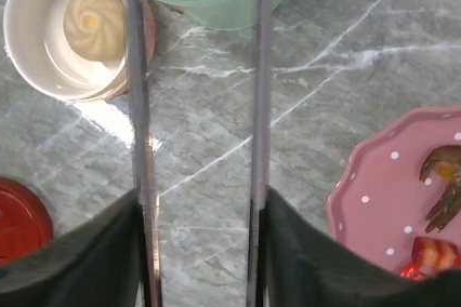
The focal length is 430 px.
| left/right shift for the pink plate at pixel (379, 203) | 14.2 centimetres right |
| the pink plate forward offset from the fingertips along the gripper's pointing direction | 11.3 centimetres |
